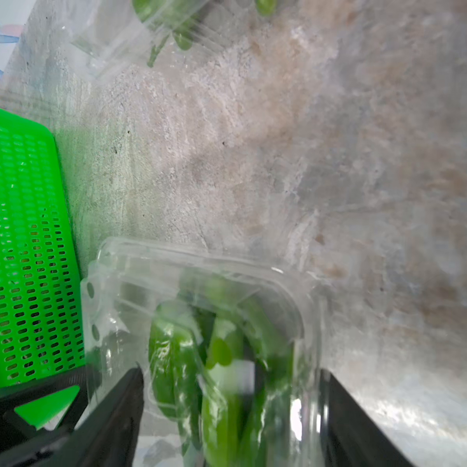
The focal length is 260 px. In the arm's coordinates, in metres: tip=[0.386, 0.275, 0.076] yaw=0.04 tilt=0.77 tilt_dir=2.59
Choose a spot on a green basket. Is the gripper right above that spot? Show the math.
Green basket: at (6, 257)
Spot straight below the gripper: (306, 326)
Error right in the image ≈ -0.268 m
Error up in the image ≈ 0.019 m
Image right, in the arm's axes = (cos(yaw), sin(yaw)) = (cos(0.04), sin(0.04)) = (0.999, 0.040)
Image up, in the arm's axes = (-sin(yaw), cos(yaw)) = (-0.040, 0.999)
Move = error right × image right + error up × image up = -0.268 × (0.999, 0.040) + 0.019 × (-0.040, 0.999) = (-0.268, 0.008) m
Target = tip + move = (0.386, 0.275) + (-0.268, 0.008) = (0.118, 0.283) m
Length of the move = √((-0.268)² + 0.008²) = 0.268 m
Lined up (within 0.02 m)? 0.268 ≥ 0.02, so no
